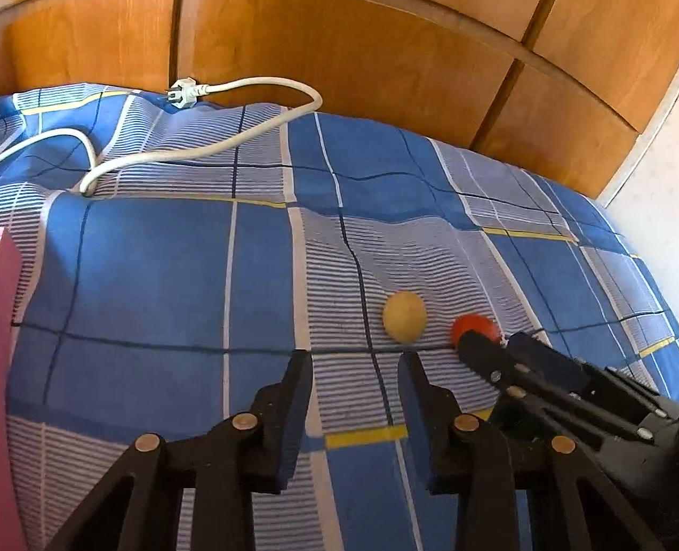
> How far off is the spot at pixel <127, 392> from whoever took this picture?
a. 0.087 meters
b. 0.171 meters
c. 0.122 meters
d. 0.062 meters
c. 0.122 meters
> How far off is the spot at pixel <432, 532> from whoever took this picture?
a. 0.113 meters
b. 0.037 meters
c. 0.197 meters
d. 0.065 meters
a. 0.113 meters
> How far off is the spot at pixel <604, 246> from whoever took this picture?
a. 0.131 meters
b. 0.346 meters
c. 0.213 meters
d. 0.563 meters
b. 0.346 meters
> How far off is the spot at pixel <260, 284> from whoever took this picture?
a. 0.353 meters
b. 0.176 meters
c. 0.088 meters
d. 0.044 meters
b. 0.176 meters
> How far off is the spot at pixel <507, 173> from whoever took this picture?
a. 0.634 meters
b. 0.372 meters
b. 0.372 meters
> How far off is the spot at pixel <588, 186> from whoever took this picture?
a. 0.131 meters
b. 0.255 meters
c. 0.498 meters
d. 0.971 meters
c. 0.498 meters
